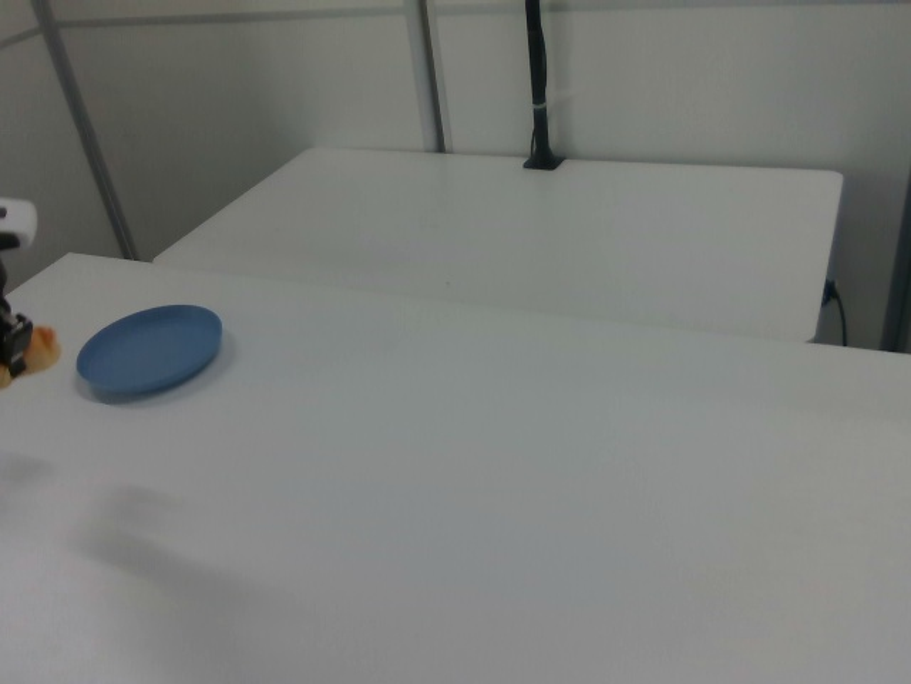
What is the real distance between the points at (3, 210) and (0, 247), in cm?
4.4
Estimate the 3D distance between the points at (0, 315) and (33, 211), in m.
0.125
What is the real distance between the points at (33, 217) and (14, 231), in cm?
3.8
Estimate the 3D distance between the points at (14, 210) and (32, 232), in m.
0.034
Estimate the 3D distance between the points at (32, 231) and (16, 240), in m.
0.020
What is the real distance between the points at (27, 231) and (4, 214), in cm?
3.4
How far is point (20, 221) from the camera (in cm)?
93.3
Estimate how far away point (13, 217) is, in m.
0.935
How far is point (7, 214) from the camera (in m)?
0.937
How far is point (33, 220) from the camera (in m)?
0.951
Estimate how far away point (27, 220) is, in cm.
94.0
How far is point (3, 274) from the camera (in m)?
0.978
